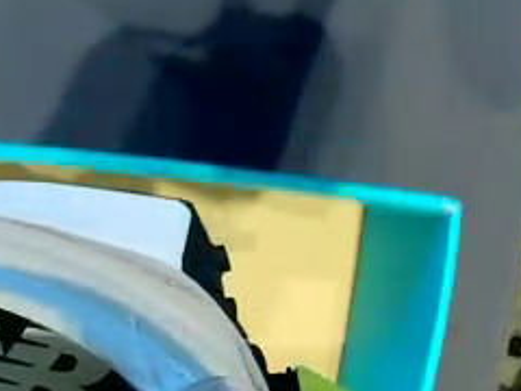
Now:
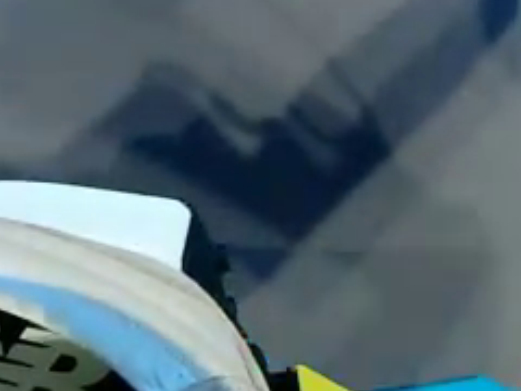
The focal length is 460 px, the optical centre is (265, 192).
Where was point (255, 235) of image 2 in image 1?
out of view
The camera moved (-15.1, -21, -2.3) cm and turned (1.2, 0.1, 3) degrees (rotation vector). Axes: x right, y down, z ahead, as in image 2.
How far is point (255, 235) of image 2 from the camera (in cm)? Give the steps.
Match in image 1: out of view, so can't triangulate
Depth by eye ~ 38.5 cm
